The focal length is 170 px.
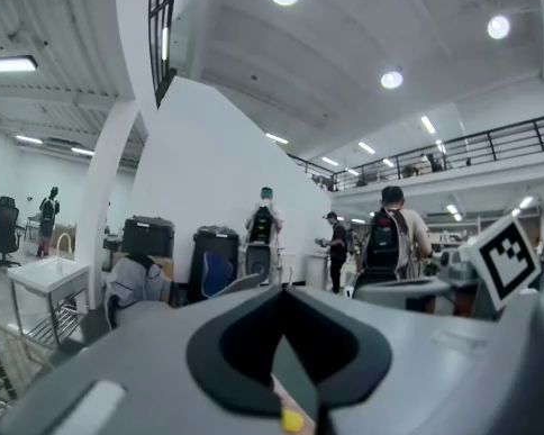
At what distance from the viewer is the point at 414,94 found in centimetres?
374.1

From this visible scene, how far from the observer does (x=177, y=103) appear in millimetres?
2310

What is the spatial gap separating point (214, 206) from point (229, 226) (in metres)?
0.420

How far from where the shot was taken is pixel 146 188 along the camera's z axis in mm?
2156

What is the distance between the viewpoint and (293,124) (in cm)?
680.6

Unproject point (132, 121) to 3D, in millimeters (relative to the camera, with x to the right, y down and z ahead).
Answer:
(-1628, -1067, 1462)

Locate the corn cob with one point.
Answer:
(290, 419)

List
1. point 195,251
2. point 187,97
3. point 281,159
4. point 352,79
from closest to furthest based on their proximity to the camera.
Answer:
point 195,251 → point 187,97 → point 281,159 → point 352,79

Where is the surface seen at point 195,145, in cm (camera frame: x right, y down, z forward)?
(-126.4, -115.7, 249.3)

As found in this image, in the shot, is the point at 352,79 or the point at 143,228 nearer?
the point at 143,228

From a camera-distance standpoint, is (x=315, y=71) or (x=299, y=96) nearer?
(x=315, y=71)

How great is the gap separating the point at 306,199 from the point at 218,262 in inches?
97.98

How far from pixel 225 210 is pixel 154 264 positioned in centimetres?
161.9

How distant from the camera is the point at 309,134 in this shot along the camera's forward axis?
725.1cm

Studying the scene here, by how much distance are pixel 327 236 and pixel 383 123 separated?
5.231m

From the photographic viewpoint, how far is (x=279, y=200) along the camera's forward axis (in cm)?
326.6

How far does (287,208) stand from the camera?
3.354 meters

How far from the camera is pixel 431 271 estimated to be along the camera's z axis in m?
3.097
